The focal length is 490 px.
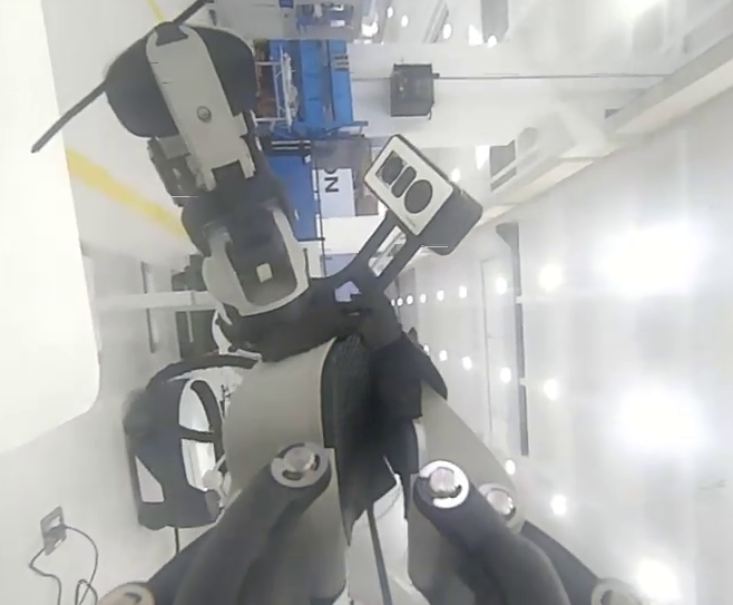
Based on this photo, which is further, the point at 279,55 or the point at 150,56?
the point at 279,55

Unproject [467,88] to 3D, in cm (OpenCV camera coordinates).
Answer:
(120.4, -242.0, 606.9)

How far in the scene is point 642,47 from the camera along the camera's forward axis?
500.5cm

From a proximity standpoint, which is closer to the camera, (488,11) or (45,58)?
(45,58)

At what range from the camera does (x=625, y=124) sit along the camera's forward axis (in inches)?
209.99

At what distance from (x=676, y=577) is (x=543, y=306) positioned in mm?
3274

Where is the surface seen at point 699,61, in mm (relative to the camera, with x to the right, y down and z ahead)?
(2890, -2025, 4444)

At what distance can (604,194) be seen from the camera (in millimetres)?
5652

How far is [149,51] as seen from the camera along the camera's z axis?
19.4cm

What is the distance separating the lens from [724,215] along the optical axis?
4471 millimetres

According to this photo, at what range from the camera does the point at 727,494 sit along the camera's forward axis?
13.955ft

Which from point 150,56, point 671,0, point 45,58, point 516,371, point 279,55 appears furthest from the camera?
point 516,371

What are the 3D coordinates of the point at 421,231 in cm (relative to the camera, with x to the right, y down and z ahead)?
(3.0, -3.4, 26.3)

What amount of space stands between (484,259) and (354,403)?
7161 millimetres

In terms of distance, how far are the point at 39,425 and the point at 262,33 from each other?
223.94 inches

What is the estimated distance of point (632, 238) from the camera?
526.8cm

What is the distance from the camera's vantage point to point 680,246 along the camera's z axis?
4.81 metres

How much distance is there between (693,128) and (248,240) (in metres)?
5.80

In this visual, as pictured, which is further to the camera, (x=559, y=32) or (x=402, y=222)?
(x=559, y=32)

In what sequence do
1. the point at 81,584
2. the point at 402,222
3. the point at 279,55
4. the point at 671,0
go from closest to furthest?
the point at 402,222 → the point at 81,584 → the point at 671,0 → the point at 279,55

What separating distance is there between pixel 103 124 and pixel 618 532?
19.465 feet

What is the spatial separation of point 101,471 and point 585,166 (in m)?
5.83

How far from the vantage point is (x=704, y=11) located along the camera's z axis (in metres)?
4.48
